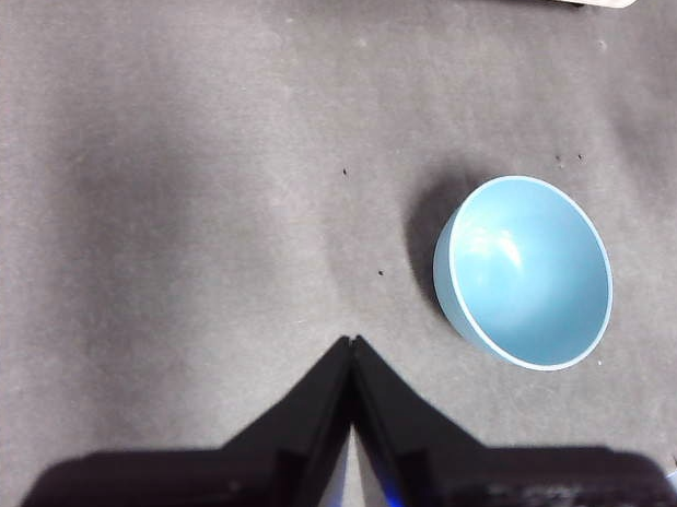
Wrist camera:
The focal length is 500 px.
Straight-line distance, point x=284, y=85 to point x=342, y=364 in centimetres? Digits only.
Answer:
26.6
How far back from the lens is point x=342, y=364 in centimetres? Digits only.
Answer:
11.1
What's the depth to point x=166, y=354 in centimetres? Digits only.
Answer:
27.0
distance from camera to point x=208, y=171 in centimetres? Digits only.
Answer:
30.4
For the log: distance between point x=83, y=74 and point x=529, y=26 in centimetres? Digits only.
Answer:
35.5
